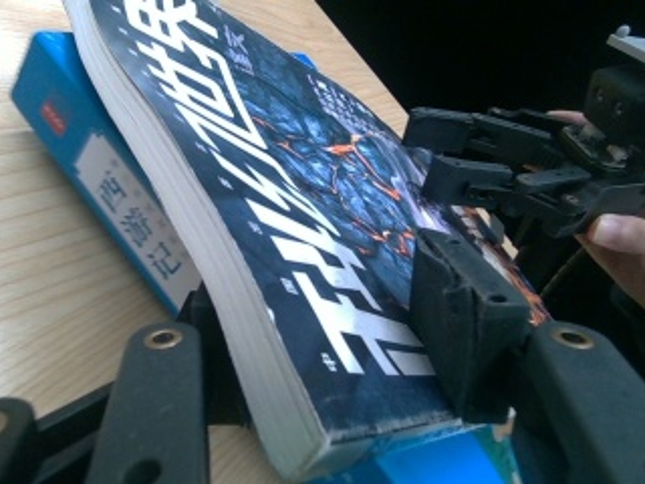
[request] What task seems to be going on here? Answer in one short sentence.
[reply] The dark-covered book is being gripped to lift it off the blue one beneath it.
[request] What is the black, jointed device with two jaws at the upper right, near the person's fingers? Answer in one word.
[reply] Gripper
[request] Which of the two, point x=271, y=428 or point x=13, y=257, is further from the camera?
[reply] The more distant is point x=13, y=257.
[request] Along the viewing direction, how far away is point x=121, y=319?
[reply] Somewhere near 5.5 inches.
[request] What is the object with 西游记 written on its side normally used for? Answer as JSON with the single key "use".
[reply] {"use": "reading"}
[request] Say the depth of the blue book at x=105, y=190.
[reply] Estimated at 5.1 inches.
